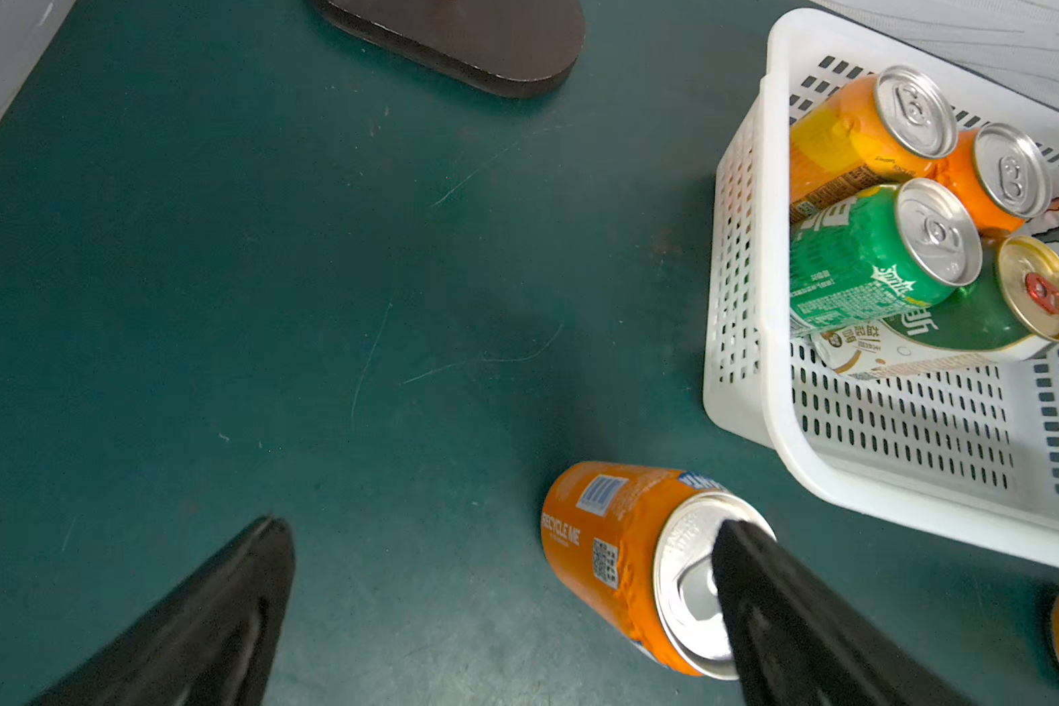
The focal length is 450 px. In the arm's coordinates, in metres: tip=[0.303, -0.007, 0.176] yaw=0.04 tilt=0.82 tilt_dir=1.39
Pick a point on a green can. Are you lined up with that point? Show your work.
Green can: at (883, 255)
Where the gripper would land if lowered vertically: (436, 489)
Error right in the picture: about 0.205 m
Error up in the picture: about 0.104 m
Picture right, in the arm's axes = (cos(yaw), sin(yaw)) = (cos(0.04), sin(0.04)) = (0.999, 0.040)
Picture up, in the arm's axes = (-sin(yaw), cos(yaw)) = (-0.040, 0.999)
Move = error right * picture right + error up * picture up = 0.205 * (0.999, 0.040) + 0.104 * (-0.040, 0.999) = (0.201, 0.112) m
New position = tip + move = (0.303, -0.007) + (0.201, 0.112) = (0.504, 0.105) m
Length of the move = sqrt(0.201^2 + 0.112^2) = 0.230 m
Lined up (within 0.02 m)? 0.230 >= 0.02, so no
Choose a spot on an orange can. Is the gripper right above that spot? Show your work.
Orange can: at (629, 519)
Where the gripper would land if lowered vertically: (436, 489)
Error right in the picture: about 0.064 m
Error up in the picture: about -0.005 m
Picture right, in the arm's axes = (cos(yaw), sin(yaw)) = (cos(0.04), sin(0.04)) = (0.999, 0.040)
Picture up, in the arm's axes = (-sin(yaw), cos(yaw)) = (-0.040, 0.999)
Move = error right * picture right + error up * picture up = 0.064 * (0.999, 0.040) + (-0.005) * (-0.040, 0.999) = (0.064, -0.002) m
New position = tip + move = (0.303, -0.007) + (0.064, -0.002) = (0.367, -0.009) m
Length of the move = sqrt(0.064^2 + (-0.002)^2) = 0.064 m
Lined up (within 0.02 m)? 0.064 >= 0.02, so no
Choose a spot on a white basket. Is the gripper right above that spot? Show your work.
White basket: at (1004, 458)
Where the gripper would land if lowered vertically: (436, 489)
Error right in the picture: about 0.421 m
Error up in the picture: about 0.012 m
Picture right, in the arm's axes = (cos(yaw), sin(yaw)) = (cos(0.04), sin(0.04)) = (0.999, 0.040)
Picture up, in the arm's axes = (-sin(yaw), cos(yaw)) = (-0.040, 0.999)
Move = error right * picture right + error up * picture up = 0.421 * (0.999, 0.040) + 0.012 * (-0.040, 0.999) = (0.420, 0.029) m
New position = tip + move = (0.303, -0.007) + (0.420, 0.029) = (0.723, 0.022) m
Length of the move = sqrt(0.420^2 + 0.029^2) = 0.421 m
Lined up (within 0.02 m)? 0.421 >= 0.02, so no
